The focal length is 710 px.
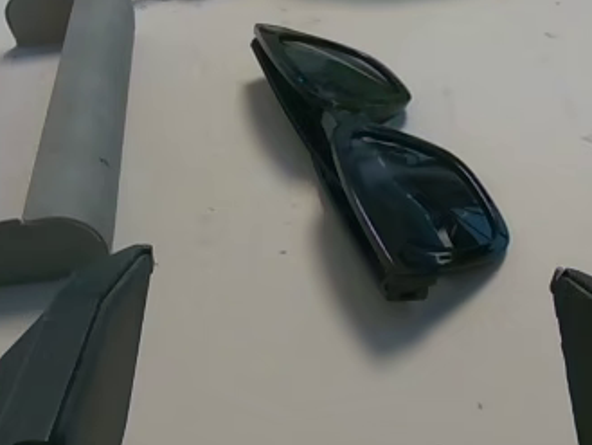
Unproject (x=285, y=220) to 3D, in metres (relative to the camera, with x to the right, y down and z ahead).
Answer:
(-0.004, -0.001, 0.232)

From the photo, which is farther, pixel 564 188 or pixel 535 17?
pixel 535 17

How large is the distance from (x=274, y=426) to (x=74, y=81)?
14.6 cm

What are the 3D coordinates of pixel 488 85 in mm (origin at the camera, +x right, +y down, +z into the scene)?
(75, -53, 278)

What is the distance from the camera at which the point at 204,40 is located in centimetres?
31.6

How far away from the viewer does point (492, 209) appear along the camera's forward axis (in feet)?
0.73

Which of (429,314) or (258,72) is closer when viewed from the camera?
(429,314)

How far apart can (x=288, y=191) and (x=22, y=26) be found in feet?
0.53

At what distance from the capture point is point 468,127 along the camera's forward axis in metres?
0.26

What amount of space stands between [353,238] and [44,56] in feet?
0.58

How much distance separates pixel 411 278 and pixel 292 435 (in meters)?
0.05

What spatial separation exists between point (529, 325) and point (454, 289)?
24 millimetres

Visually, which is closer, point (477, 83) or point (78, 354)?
point (78, 354)

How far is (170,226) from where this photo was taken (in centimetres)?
23.5

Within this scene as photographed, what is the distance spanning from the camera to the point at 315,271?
0.711 ft

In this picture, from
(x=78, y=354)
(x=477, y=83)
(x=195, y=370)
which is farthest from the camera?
(x=477, y=83)

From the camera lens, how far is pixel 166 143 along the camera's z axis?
10.47 inches

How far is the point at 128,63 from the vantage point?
29.5 centimetres

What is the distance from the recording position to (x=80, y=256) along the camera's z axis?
0.21 m

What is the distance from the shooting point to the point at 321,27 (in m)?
0.32

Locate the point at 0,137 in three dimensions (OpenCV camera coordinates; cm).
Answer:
(-11.5, -3.3, 27.5)

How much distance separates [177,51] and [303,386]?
180 mm

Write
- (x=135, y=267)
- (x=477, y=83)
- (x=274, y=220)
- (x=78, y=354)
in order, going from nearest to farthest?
(x=78, y=354)
(x=135, y=267)
(x=274, y=220)
(x=477, y=83)
